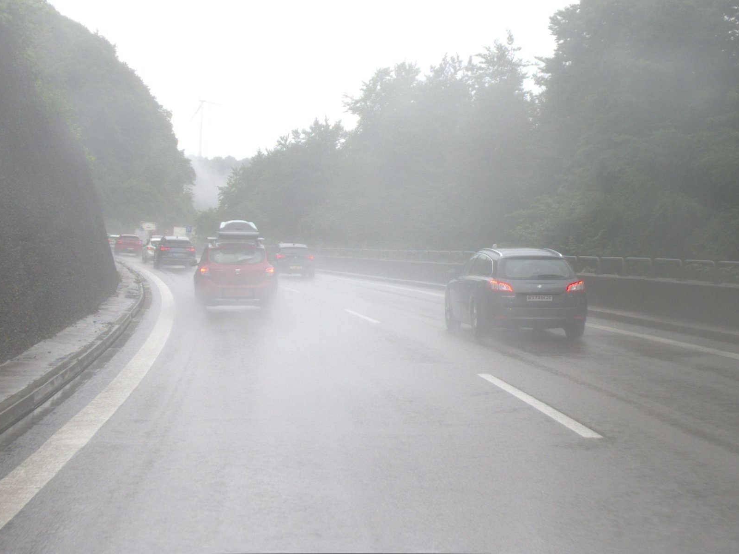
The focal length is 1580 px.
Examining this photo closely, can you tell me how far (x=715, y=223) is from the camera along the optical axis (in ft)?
180

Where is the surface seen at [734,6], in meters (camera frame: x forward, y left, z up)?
(60.83, -13.99, 10.30)

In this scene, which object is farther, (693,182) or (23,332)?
(693,182)

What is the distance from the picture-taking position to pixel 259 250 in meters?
32.3

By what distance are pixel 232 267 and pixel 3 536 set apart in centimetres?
2382

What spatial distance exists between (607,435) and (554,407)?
2182mm

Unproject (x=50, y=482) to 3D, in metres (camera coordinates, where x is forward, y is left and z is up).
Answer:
(10.11, 2.05, -1.31)

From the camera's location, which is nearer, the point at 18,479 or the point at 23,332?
the point at 18,479

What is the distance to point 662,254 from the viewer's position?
55.4 m

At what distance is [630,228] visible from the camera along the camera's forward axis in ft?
189

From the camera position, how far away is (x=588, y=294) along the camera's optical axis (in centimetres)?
2402

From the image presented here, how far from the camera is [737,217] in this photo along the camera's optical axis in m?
52.9

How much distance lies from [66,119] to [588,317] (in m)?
13.1

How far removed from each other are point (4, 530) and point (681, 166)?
52.9 m

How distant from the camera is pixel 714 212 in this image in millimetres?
54179

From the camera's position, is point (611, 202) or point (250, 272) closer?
point (250, 272)

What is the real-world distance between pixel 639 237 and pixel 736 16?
12613 millimetres

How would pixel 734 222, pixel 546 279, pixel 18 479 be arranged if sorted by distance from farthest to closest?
pixel 734 222 > pixel 546 279 > pixel 18 479

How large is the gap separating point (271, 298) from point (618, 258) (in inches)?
1034

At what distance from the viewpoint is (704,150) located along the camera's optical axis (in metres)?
56.5

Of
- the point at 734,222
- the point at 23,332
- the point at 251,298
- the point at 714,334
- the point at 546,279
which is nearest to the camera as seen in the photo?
the point at 23,332

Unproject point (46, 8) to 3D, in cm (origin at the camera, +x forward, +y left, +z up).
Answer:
(2553, 524, 433)

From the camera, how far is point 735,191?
187 feet
